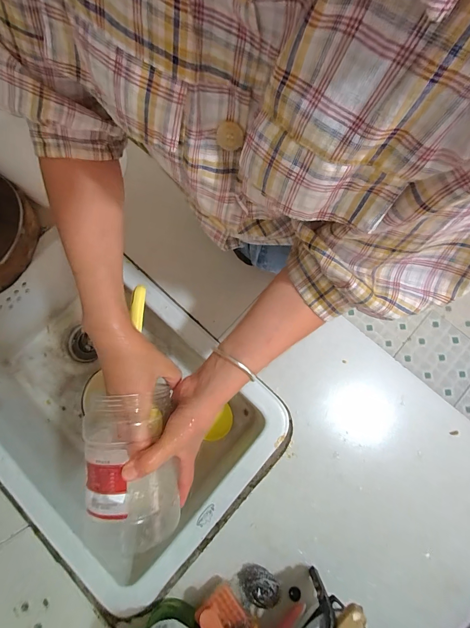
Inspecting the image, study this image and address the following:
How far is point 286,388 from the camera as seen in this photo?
1.697 feet

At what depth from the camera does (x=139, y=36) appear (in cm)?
16.6

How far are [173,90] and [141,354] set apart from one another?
23.8cm

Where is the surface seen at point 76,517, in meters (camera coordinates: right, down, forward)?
(-0.261, 0.333, 0.493)

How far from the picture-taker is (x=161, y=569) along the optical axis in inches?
17.87

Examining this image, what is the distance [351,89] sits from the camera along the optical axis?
0.483 ft

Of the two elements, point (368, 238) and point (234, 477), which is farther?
point (234, 477)

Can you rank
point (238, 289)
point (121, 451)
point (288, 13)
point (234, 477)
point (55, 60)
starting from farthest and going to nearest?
point (238, 289) → point (234, 477) → point (121, 451) → point (55, 60) → point (288, 13)

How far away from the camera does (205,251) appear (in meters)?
0.591

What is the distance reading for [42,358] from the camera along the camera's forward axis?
2.343 feet

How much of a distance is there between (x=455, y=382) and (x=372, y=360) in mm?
1012

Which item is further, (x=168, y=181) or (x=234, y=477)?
(x=168, y=181)

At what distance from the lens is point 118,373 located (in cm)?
31.5

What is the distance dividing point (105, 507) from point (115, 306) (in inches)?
7.79

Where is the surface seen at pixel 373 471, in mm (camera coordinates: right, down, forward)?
(229, 260, 497)

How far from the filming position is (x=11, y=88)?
23.8 centimetres

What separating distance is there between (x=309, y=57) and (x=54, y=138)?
0.828 feet

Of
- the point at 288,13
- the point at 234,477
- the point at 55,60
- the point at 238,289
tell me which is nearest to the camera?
the point at 288,13

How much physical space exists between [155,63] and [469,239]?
0.257 meters

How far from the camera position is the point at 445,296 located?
10.70 inches

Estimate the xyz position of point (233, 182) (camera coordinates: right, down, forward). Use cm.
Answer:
(-0.2, -10.9, 24.8)

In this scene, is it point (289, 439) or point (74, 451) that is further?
point (74, 451)

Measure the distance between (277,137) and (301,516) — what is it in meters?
0.521
